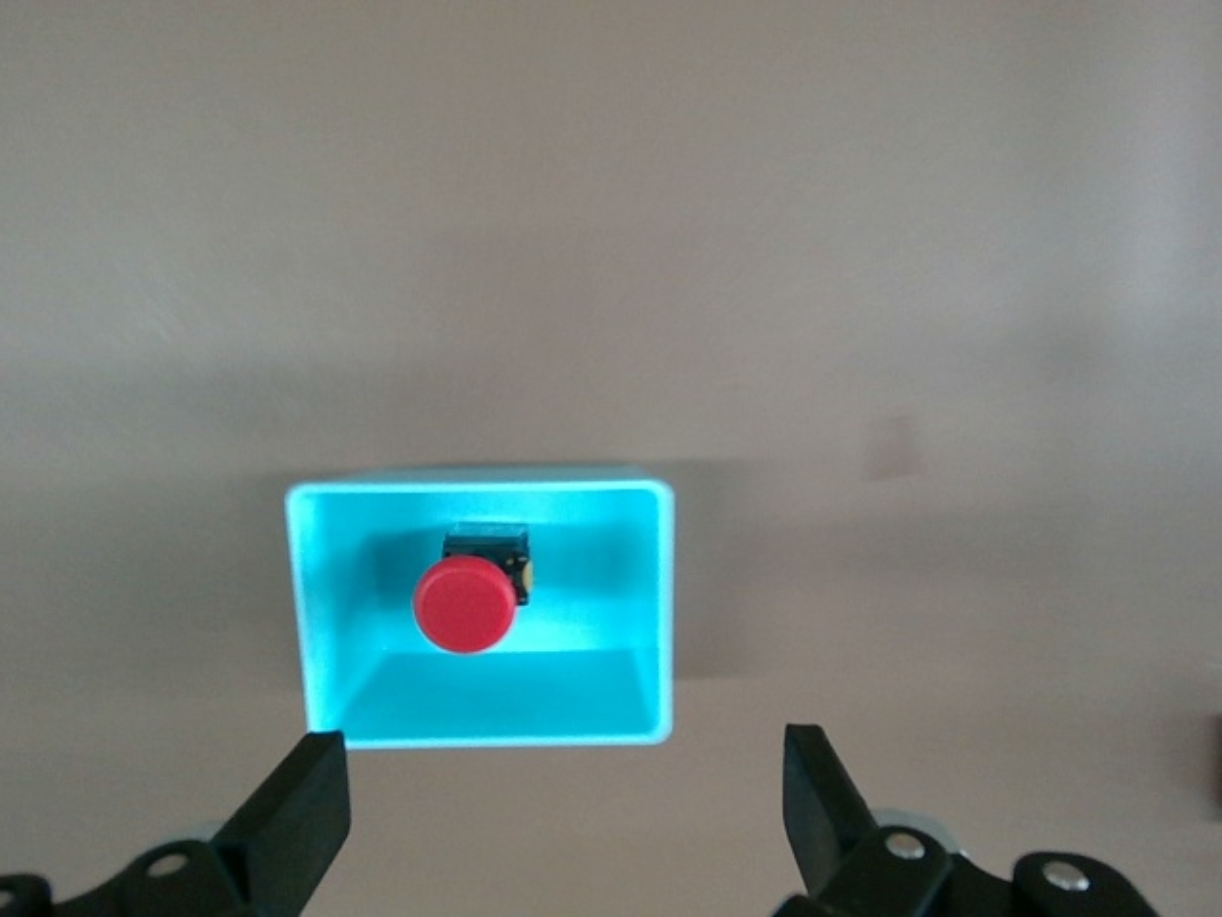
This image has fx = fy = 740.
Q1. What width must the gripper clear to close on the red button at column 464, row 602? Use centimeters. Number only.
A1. 3.8

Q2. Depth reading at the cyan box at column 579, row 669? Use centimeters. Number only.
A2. 35.0

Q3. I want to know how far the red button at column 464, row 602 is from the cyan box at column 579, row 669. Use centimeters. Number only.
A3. 9.6

